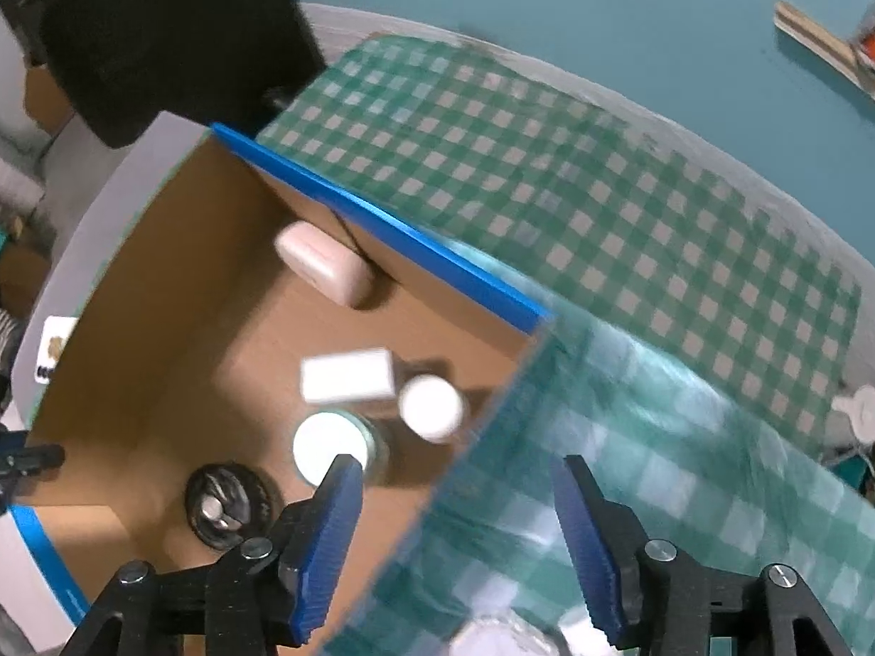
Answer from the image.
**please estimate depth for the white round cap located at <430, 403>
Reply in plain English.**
20.9 cm from the camera.

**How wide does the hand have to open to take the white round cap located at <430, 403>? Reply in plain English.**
Best guess: 3.3 cm.

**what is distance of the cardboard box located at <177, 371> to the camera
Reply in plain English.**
Approximately 29.0 cm.

